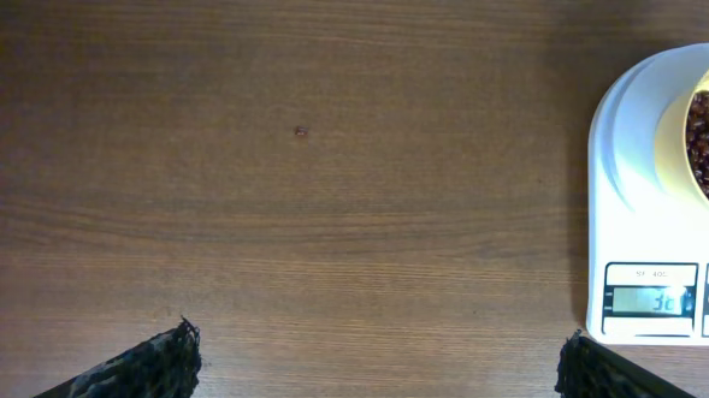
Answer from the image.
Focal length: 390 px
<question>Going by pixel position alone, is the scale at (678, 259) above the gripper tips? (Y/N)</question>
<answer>Y.</answer>
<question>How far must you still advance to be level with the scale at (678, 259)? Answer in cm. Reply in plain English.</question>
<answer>17.2 centimetres in the pointing direction.</answer>
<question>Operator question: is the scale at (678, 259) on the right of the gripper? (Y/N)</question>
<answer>Y.</answer>
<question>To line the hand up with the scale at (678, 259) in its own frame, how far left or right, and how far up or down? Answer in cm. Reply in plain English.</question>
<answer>It's 21.5 centimetres to the right and 8.1 centimetres down.</answer>
